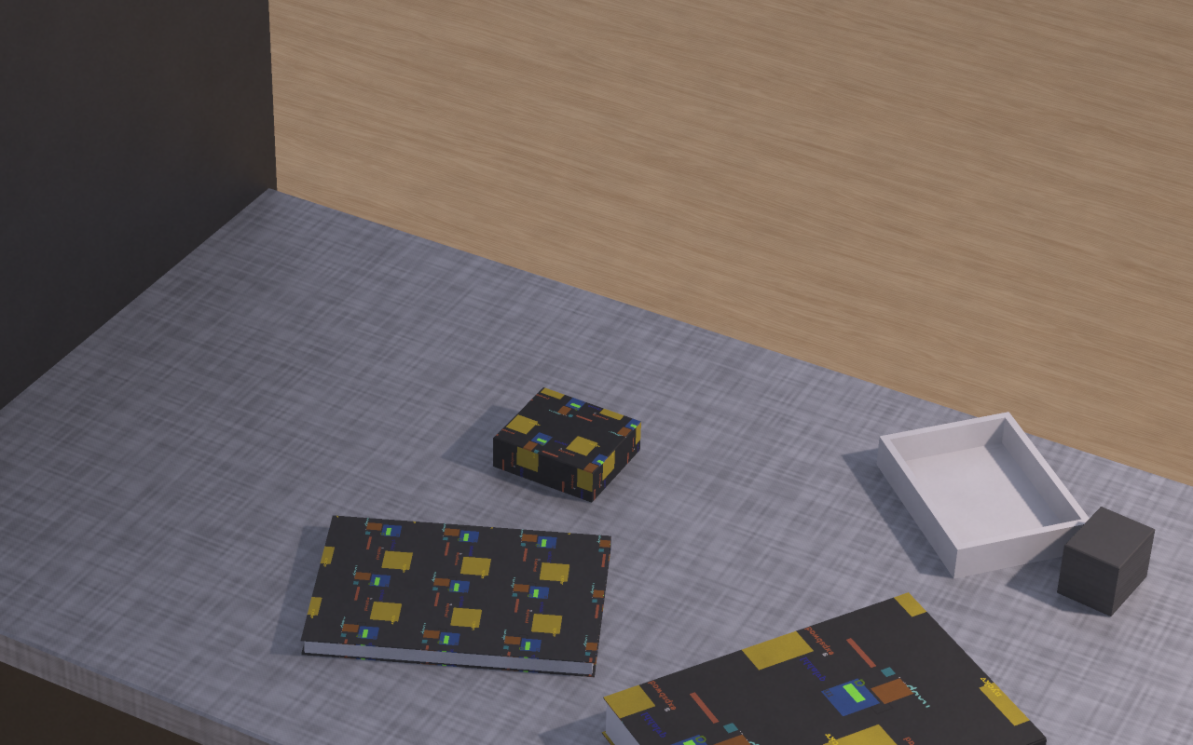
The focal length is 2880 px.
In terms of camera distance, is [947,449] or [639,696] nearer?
[639,696]

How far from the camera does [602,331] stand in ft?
7.48

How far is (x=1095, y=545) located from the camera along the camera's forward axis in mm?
2005

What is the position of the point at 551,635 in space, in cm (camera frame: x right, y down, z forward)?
(-3.1, 17.9, 195.9)

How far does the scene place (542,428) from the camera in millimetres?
2125

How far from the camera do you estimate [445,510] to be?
2.09m

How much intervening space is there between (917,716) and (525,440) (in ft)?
1.29

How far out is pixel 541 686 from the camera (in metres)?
1.94

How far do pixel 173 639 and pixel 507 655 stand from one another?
0.755 ft

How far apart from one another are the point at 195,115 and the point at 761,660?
69.8 centimetres

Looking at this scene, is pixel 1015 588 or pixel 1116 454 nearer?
pixel 1015 588

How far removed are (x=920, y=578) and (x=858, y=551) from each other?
1.99 inches

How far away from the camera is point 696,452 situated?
7.065 feet

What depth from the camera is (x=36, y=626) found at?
1.97m

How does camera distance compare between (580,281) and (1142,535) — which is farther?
(580,281)

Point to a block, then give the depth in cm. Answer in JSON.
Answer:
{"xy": [1105, 561], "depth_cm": 199.1}

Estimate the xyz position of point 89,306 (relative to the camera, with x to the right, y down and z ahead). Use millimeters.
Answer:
(-395, -51, 2240)

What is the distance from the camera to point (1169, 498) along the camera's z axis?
212.3 cm

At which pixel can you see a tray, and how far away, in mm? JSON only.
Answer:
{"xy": [980, 494], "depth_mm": 2116}
